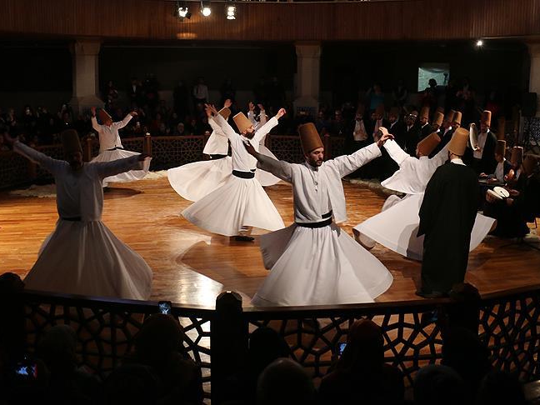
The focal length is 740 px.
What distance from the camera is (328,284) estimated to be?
6.21 meters

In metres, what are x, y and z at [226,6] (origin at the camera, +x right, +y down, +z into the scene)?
(-1.07, -4.81, 18.03)

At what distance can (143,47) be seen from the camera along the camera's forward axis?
21.6 metres

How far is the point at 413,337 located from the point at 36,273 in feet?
11.7

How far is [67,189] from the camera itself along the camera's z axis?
21.0 ft

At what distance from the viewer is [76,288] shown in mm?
6341

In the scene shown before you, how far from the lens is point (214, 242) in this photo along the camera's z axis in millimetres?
9726

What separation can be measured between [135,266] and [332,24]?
12916 millimetres

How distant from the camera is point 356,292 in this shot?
6.20 meters

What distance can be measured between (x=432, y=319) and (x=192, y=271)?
14.2ft

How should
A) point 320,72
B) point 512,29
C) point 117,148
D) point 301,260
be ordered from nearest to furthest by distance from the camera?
point 301,260 < point 117,148 < point 512,29 < point 320,72

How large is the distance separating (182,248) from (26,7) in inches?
352

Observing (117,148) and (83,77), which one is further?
(83,77)

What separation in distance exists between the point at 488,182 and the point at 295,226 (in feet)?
15.3

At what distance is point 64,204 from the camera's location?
6.46 meters

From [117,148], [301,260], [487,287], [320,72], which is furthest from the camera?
[320,72]

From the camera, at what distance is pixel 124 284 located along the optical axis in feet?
21.2

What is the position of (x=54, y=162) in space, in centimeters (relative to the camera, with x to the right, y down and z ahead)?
(-189, -35, 642)

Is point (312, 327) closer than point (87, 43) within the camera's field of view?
Yes

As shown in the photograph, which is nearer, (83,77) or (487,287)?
(487,287)

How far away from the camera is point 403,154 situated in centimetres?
865

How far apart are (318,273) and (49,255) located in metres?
2.36

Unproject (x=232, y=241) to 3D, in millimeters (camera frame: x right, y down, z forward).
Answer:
(-493, 516, 9780)
